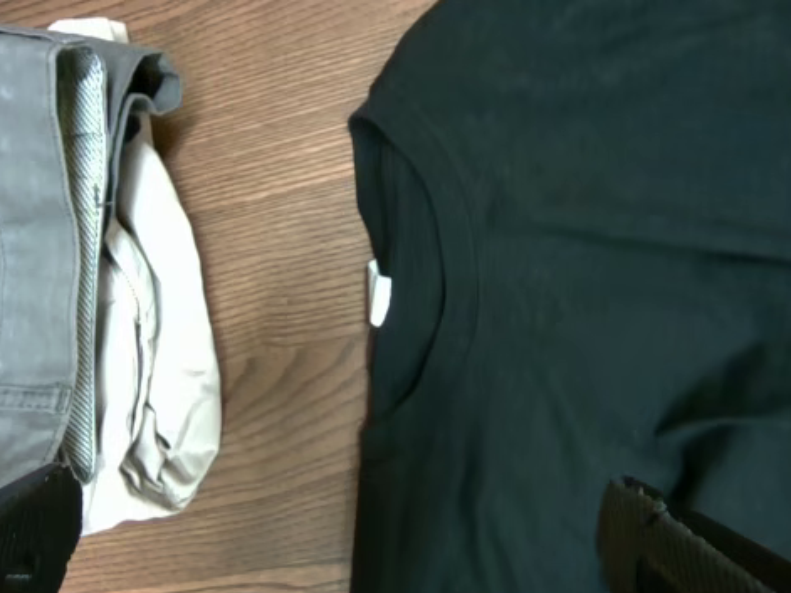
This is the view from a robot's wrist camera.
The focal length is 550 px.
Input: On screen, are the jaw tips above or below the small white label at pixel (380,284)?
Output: The jaw tips appear below the small white label at pixel (380,284) in the image.
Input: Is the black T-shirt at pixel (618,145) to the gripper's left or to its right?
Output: Right, I think.
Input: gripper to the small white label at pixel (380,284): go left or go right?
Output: It's right for the small white label at pixel (380,284).
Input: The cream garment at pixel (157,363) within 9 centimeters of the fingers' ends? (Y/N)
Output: N
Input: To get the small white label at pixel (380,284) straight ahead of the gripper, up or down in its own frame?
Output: For pointing at the small white label at pixel (380,284), the required vertical shift in gripper coordinates is down.
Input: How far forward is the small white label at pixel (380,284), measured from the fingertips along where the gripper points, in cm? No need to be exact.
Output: 20 centimeters in the pointing direction.
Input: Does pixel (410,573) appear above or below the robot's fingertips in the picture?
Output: In the picture, pixel (410,573) is below the robot's fingertips.
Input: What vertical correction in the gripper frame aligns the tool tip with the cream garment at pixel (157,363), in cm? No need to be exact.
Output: The gripper's vertical error to the cream garment at pixel (157,363), expressed in its own frame, is 9 centimeters down.
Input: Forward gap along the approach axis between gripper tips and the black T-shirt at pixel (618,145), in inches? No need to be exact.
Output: 9 inches ahead.
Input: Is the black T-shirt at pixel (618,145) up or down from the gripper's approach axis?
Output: In the gripper's own frame, the vertical direction toward the black T-shirt at pixel (618,145) is up.
